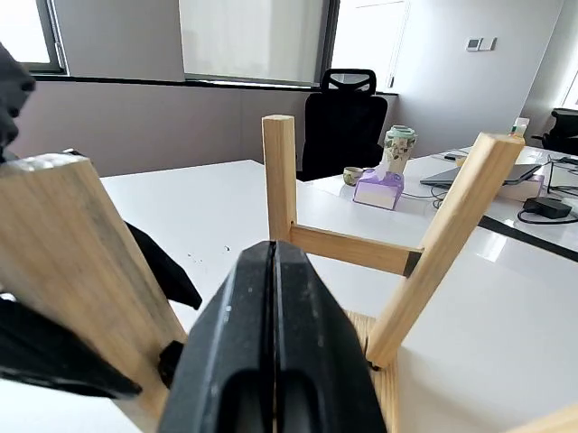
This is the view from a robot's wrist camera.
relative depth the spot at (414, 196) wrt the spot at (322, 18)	-100 centimetres.
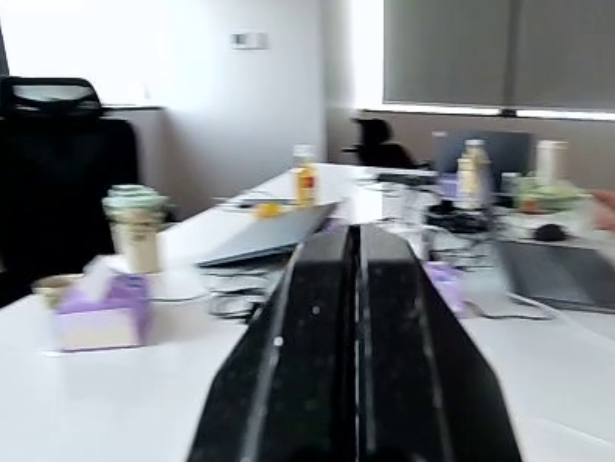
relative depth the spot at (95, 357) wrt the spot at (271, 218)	-51 centimetres.
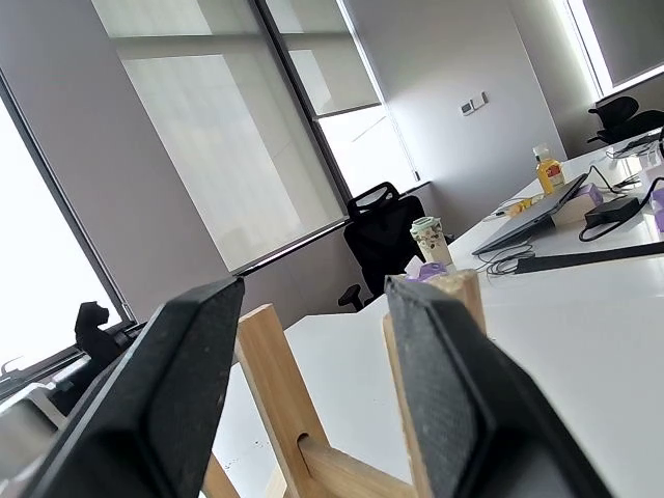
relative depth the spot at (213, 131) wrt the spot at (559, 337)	139 centimetres.
